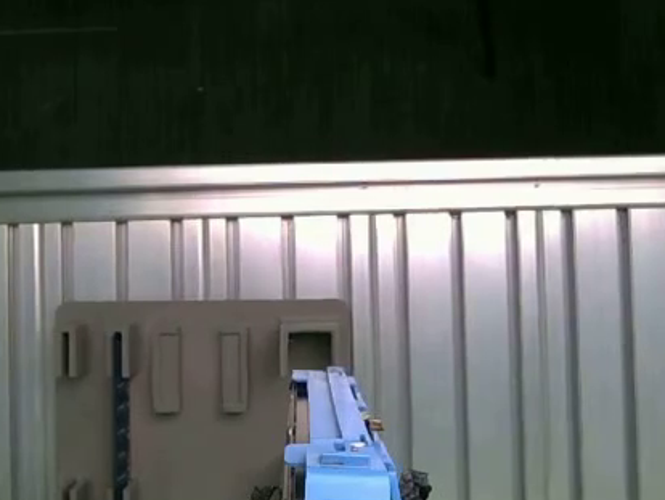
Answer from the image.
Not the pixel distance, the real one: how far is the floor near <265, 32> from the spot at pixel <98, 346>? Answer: About 967 mm.
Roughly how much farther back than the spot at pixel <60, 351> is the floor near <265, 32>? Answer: I'd say 847 mm.
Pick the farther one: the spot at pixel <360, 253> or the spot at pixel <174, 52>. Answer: Farther: the spot at pixel <174, 52>
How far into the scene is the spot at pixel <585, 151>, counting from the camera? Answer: It's about 1295 mm away.
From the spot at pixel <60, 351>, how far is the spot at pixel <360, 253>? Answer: I get 215 mm.
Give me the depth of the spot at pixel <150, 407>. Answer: Maybe 434 mm.
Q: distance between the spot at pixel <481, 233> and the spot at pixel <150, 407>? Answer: That's roughly 262 mm.
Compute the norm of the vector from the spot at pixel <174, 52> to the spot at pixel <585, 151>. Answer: Estimated: 843 mm.
